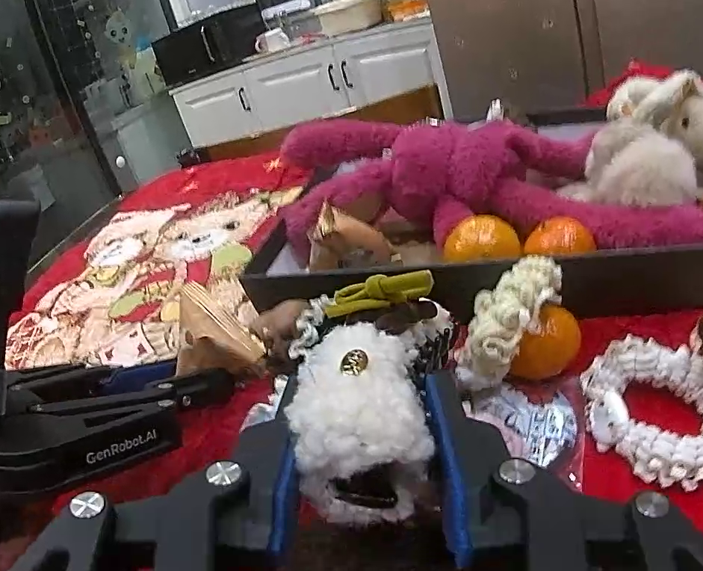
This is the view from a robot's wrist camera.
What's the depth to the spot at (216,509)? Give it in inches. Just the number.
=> 2.8
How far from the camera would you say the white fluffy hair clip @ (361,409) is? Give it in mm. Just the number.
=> 98
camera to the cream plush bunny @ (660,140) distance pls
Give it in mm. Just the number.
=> 195
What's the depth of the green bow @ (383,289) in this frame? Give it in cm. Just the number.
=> 15.7
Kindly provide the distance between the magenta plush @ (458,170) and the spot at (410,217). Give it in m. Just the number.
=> 0.043
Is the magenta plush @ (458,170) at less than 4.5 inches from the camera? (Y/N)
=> N
